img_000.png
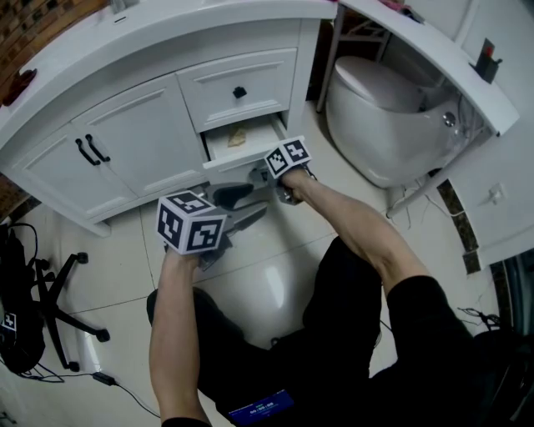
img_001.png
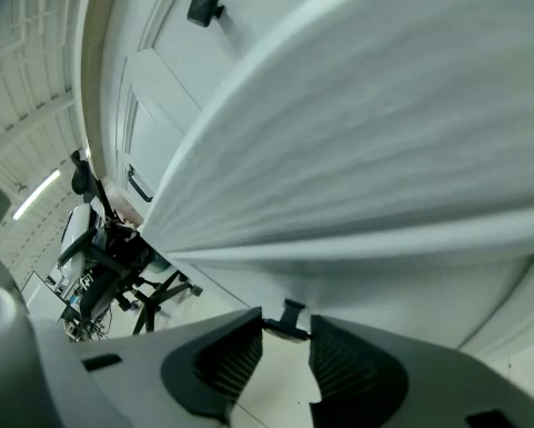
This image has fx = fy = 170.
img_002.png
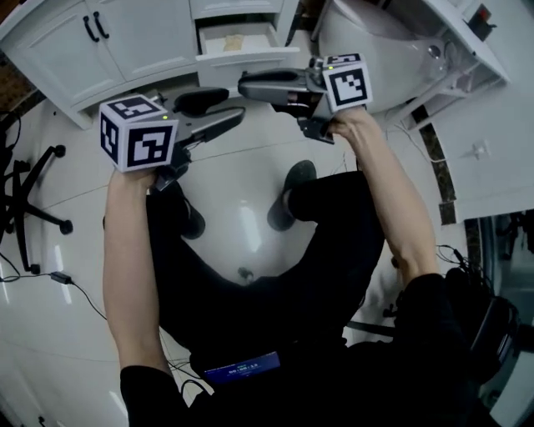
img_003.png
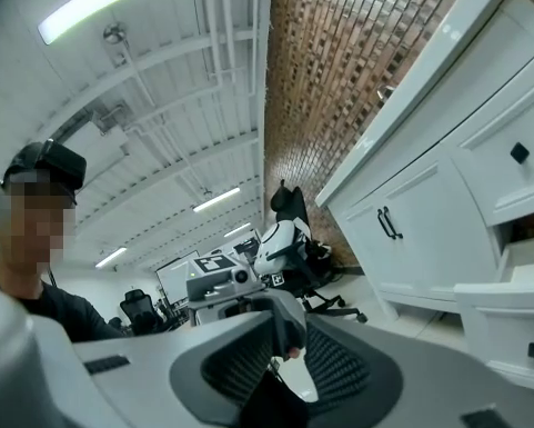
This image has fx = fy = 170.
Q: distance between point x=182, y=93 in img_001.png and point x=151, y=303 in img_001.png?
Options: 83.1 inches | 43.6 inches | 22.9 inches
43.6 inches
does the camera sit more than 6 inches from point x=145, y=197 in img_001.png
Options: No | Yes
Yes
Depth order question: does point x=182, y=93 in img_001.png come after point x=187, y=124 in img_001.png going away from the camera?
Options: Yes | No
No
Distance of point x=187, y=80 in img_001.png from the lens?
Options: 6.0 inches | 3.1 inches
6.0 inches
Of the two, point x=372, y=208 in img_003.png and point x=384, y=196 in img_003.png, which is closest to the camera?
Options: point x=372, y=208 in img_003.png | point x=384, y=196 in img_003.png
point x=384, y=196 in img_003.png
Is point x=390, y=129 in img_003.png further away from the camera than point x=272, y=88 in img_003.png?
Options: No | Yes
No
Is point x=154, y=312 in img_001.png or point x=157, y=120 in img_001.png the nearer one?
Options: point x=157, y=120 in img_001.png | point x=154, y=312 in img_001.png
point x=157, y=120 in img_001.png
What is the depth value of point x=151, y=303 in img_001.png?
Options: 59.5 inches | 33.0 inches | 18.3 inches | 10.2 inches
33.0 inches
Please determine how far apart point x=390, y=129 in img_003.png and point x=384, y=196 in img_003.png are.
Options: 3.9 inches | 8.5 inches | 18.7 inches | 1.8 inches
8.5 inches
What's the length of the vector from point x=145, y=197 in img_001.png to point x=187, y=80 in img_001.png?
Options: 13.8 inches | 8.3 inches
13.8 inches
